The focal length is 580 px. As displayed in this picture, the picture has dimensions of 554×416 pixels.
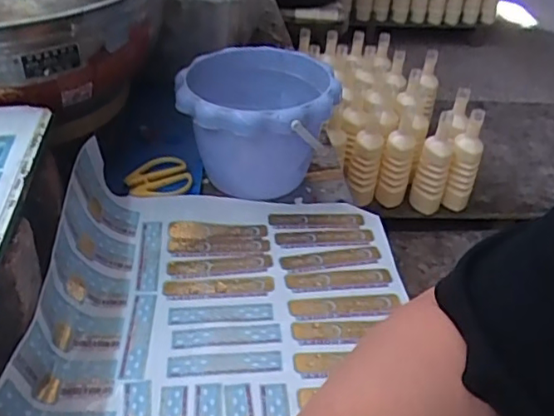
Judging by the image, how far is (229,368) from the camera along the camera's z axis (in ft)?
1.39

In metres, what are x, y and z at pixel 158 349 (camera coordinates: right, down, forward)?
(-0.090, 0.107, 0.433)

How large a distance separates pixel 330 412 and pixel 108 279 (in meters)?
0.29

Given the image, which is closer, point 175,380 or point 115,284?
point 175,380

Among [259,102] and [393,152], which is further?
[393,152]

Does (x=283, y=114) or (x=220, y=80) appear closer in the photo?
(x=283, y=114)

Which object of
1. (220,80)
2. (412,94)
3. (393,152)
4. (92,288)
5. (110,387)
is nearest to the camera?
(110,387)

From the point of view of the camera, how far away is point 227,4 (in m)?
0.66

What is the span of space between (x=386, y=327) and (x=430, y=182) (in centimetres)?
124.9

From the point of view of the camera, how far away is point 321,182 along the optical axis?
616mm

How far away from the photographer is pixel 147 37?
20.37 inches

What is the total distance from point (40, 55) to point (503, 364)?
1.243ft

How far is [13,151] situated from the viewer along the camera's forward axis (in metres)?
0.39

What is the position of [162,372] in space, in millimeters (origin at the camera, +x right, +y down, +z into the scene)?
(-83, 119, 417)

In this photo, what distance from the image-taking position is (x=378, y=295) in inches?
19.27

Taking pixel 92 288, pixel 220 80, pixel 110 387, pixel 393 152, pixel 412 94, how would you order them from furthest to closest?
pixel 412 94, pixel 393 152, pixel 220 80, pixel 92 288, pixel 110 387

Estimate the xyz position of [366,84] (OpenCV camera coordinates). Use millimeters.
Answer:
(279, -385, 1810)

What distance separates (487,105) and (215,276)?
6.297 ft

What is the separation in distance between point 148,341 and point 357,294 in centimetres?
17.6

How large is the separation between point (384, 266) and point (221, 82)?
266 millimetres

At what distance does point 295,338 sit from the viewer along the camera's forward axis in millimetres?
446

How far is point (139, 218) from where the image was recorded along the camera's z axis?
54.0 cm

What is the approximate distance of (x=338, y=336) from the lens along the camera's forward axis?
1.467 feet
